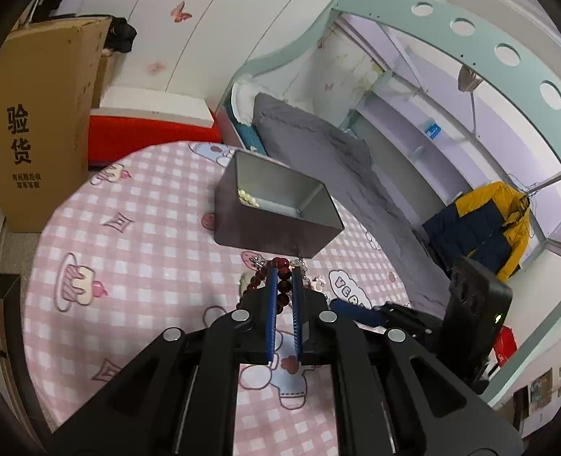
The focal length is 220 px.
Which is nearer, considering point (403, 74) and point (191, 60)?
point (191, 60)

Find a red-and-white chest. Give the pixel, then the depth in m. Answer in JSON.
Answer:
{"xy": [150, 126], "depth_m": 0.829}

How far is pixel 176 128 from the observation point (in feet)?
3.022

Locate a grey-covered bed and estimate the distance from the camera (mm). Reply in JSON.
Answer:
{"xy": [337, 162], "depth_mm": 1231}

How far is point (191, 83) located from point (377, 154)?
1538 mm

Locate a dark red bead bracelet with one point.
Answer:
(282, 280)

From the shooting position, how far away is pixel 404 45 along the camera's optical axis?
3.963 ft

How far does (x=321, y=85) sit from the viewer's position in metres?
1.423

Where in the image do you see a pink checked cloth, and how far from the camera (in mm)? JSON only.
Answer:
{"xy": [146, 248], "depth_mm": 184}

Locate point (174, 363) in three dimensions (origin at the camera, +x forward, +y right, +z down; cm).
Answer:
(5.4, -3.3, 4.2)

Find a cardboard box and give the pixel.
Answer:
[42, 122]

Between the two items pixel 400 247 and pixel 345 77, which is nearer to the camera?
pixel 400 247

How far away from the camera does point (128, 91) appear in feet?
2.662

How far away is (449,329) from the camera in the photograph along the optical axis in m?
0.135

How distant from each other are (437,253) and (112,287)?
1556mm

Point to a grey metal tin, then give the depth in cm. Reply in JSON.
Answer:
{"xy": [276, 230], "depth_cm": 23.5}

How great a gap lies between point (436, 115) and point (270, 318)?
75.36 inches

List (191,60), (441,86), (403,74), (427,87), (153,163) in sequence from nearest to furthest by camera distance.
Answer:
1. (153,163)
2. (191,60)
3. (441,86)
4. (427,87)
5. (403,74)

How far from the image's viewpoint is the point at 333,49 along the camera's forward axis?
1.167m

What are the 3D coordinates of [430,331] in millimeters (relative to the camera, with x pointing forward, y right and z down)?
(163, 145, 103)

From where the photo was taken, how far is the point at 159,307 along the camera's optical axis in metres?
0.160

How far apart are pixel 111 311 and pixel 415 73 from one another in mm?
1870

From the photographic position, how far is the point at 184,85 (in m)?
1.037
